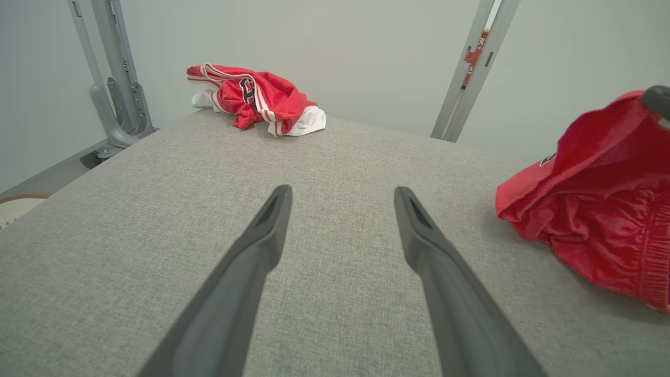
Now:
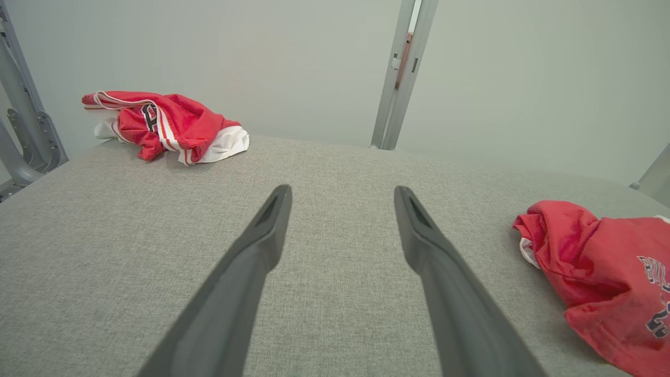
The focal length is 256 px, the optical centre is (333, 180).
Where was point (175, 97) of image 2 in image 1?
[265, 75]
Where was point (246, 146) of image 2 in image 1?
[323, 125]
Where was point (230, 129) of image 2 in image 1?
[311, 108]
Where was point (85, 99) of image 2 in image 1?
[190, 70]
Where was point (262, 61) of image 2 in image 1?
[334, 47]
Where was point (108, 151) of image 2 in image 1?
[205, 118]
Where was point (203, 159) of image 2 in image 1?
[290, 132]
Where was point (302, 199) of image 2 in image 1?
[379, 176]
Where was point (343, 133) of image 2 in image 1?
[404, 123]
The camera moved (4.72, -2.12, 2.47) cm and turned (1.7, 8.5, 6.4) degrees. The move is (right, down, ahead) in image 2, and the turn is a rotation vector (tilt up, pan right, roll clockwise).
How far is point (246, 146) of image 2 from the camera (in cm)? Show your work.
Match in image 1: (323, 125)
Lens distortion: small
Corrected for the turn = (323, 125) rotated by (-1.7, -8.5, -6.4) degrees = (279, 136)
Shift in x = 279 - 246 = 33 px
Pixels from centre = 279 - 333 = -54 px
Depth = (focal length * move right - pixels from centre * move ahead) / shift = (256 * 4.72 - (-54) * 2.47) / 33 = (1208.32 - (-133.38)) / 33 = 1341.7 / 33 = 40.7 cm
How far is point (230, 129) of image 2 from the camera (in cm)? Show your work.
Match in image 1: (311, 108)
Lens distortion: small
Corrected for the turn = (311, 108) rotated by (-1.7, -8.5, -6.4) degrees = (265, 119)
Shift in x = 265 - 230 = 35 px
Pixels from centre = 265 - 333 = -68 px
Depth = (focal length * move right - pixels from centre * move ahead) / shift = (256 * 4.72 - (-68) * 2.47) / 35 = (1208.32 - (-167.96)) / 35 = 1376.28 / 35 = 39.3 cm
